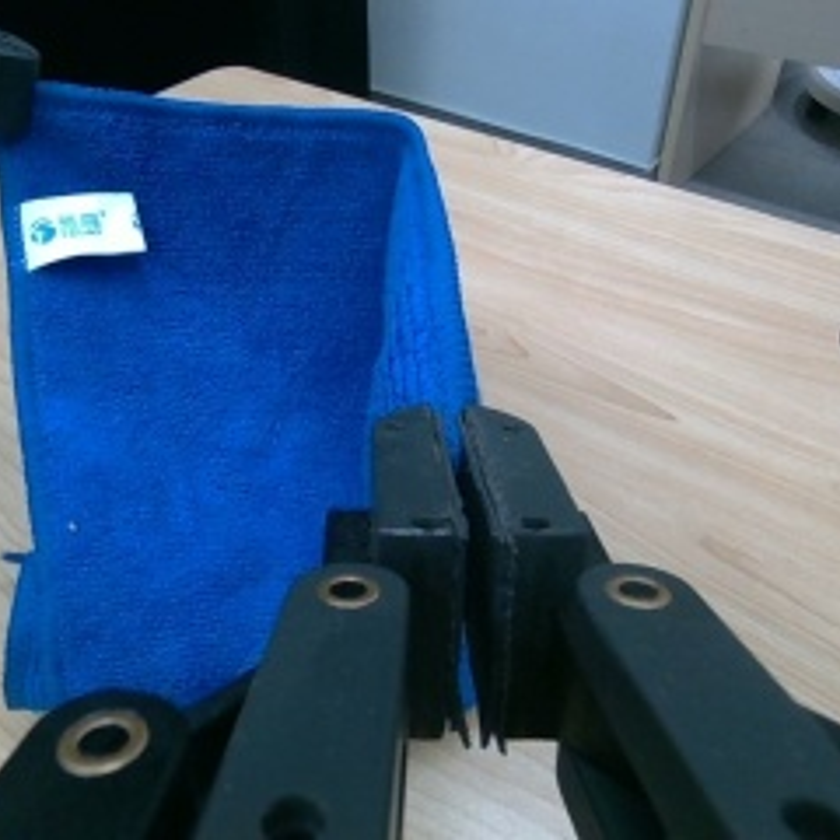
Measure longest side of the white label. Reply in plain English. I make the white label about 3.3 cm.
